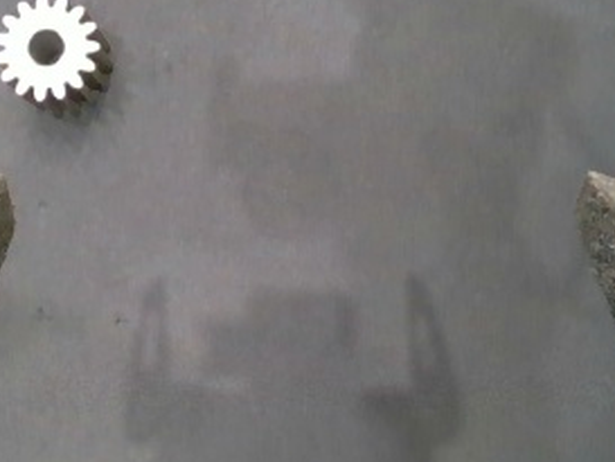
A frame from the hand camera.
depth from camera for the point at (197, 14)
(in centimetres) Approximately 30.4 centimetres.
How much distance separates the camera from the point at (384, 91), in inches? Approximately 12.0 inches.
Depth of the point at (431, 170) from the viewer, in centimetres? Approximately 30.3 centimetres.
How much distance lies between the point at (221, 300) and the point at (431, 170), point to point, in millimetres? Approximately 100 millimetres.
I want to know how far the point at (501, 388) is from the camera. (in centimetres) Approximately 29.8 centimetres.
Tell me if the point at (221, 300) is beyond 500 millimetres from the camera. No.
